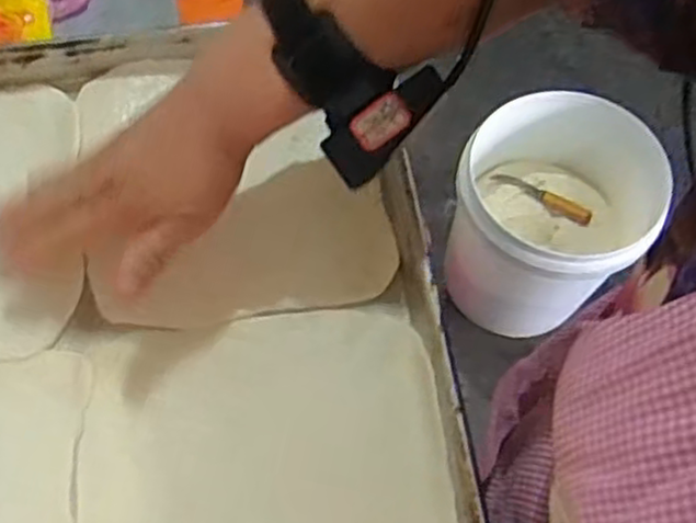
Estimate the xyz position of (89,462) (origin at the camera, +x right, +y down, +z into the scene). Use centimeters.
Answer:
(-13.9, 10.8, 40.1)

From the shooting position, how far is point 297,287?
0.451 meters

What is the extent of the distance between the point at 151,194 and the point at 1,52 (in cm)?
18.8

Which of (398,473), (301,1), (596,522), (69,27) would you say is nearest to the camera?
(596,522)

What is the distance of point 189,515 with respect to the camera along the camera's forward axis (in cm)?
39.4

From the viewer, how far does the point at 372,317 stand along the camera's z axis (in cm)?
44.6

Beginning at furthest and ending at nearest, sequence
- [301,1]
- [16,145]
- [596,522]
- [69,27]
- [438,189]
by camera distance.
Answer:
[438,189] > [69,27] > [16,145] > [301,1] > [596,522]

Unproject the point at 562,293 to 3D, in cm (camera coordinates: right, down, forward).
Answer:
(36.2, 5.5, 133.8)

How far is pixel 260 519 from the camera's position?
1.310 ft

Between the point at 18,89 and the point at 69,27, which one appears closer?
the point at 18,89

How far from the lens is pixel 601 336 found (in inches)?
12.80

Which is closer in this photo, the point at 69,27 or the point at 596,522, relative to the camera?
the point at 596,522

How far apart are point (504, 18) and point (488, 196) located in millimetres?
1006

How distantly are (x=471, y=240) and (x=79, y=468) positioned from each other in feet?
3.308

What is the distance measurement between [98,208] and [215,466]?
153mm

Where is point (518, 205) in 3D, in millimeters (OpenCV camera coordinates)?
(296, -96, 1379)

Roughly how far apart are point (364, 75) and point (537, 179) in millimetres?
1093

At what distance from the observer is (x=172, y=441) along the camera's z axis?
41.2 cm

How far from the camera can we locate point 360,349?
1.451 feet

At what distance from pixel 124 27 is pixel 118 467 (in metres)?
0.511

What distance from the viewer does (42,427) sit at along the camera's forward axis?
0.407m

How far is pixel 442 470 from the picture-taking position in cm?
41.9
